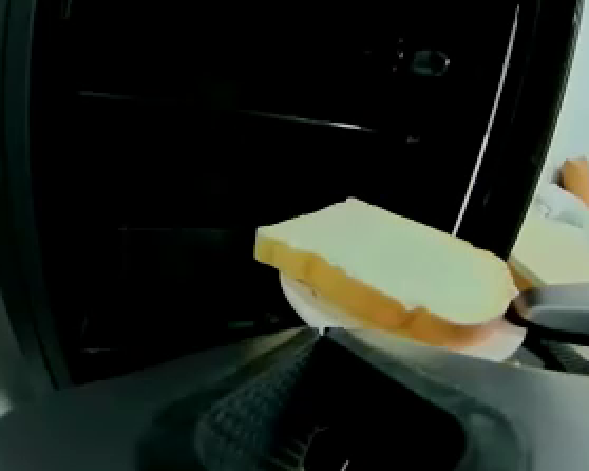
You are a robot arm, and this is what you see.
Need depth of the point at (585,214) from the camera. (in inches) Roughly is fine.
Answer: 45 in
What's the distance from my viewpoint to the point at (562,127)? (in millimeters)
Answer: 1309 mm
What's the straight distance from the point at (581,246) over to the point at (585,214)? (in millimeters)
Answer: 916 mm
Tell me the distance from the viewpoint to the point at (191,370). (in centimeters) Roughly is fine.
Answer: 8 cm
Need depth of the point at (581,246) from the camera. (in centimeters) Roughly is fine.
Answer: 57 cm
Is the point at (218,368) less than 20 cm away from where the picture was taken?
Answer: yes
